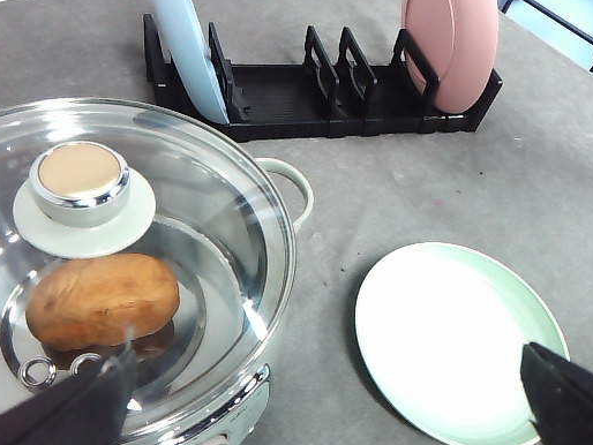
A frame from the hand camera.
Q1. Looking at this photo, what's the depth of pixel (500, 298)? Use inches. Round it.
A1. Its depth is about 21 inches.

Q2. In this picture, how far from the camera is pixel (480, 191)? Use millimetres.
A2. Its depth is about 622 millimetres.

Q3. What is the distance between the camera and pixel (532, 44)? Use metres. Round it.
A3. Somewhere near 0.89 metres.

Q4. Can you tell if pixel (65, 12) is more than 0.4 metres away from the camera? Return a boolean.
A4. true

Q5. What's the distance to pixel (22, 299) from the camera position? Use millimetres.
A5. About 396 millimetres.

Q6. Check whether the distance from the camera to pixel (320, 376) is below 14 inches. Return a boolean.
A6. false

